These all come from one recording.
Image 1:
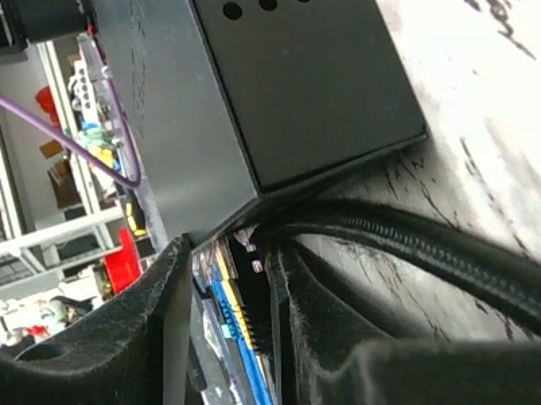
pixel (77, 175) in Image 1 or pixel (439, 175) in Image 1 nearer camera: Pixel (439, 175) in Image 1
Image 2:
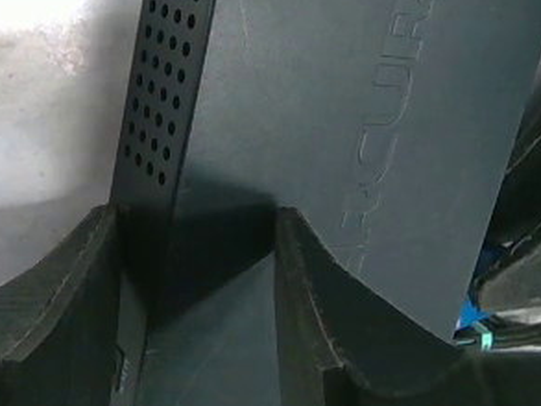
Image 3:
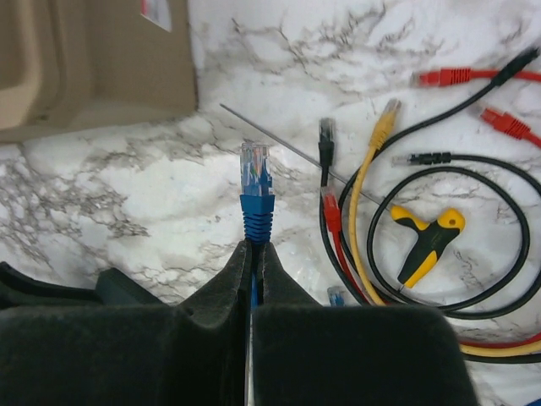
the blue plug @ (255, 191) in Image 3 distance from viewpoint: 5 inches
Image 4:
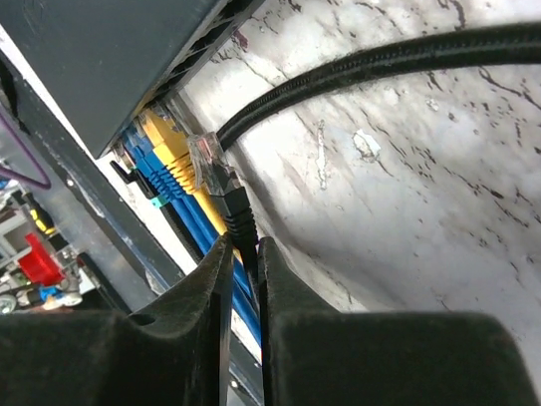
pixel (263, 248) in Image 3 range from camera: 5 inches
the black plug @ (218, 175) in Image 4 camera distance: 5 inches
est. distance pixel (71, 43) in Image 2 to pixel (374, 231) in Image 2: 3 inches
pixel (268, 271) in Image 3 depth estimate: 4 inches
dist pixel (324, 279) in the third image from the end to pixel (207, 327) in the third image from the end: 2 inches
